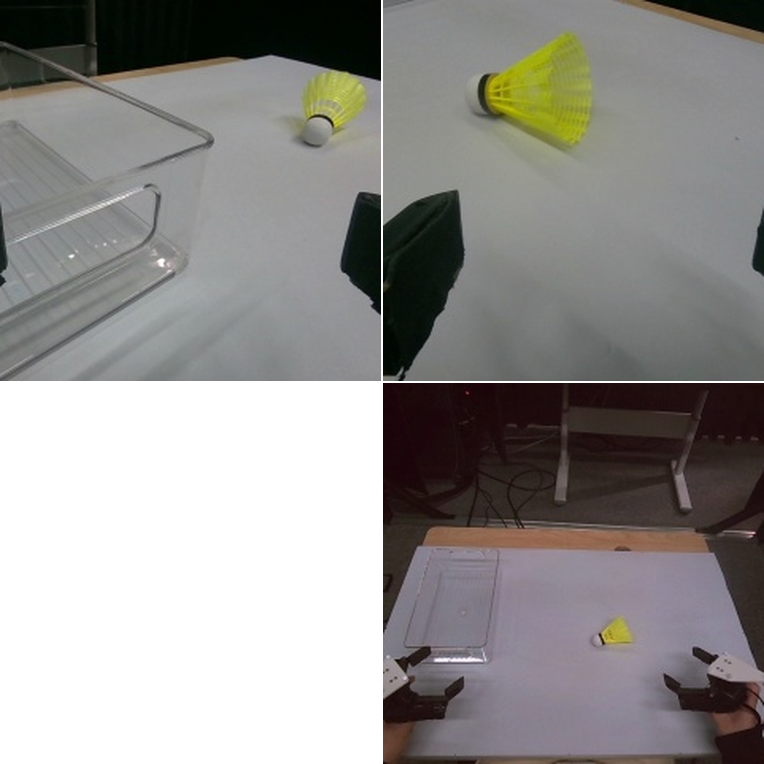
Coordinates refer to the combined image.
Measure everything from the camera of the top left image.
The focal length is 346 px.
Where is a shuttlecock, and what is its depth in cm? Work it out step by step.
Location: (332, 105)
Edge pixels: (307, 84), (344, 124)
Apparent span = sqrt((344 - 307)**2 + (124 - 84)**2) = 54 px
Real span ~ 5.7 cm
Depth = focal length * real span / apparent span = 346 * 5.7 / 54 = 36.5 cm
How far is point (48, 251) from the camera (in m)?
0.198
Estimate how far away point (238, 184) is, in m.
0.273
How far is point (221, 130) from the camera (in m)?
0.361
